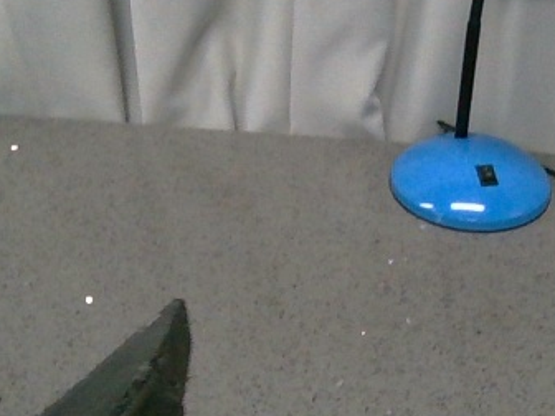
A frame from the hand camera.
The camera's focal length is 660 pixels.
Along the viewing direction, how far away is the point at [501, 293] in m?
It's about 0.468 m away.
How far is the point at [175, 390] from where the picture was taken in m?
Maybe 0.096 m.
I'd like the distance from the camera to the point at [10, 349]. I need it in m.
I'd say 0.453 m.
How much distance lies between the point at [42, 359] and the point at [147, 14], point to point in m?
Best guess: 0.340 m.
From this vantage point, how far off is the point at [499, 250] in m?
I'd estimate 0.507 m.
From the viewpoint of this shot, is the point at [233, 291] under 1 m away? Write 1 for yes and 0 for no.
1
